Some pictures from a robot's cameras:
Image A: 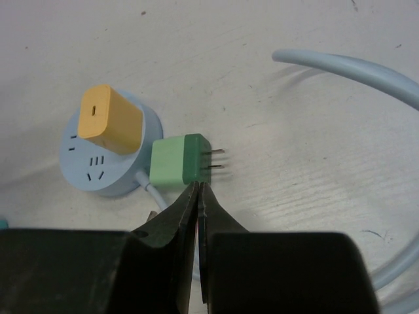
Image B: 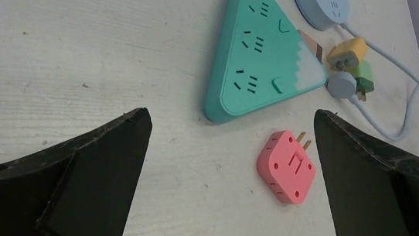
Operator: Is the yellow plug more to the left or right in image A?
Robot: Left
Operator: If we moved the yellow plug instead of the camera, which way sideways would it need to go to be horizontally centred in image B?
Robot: Left
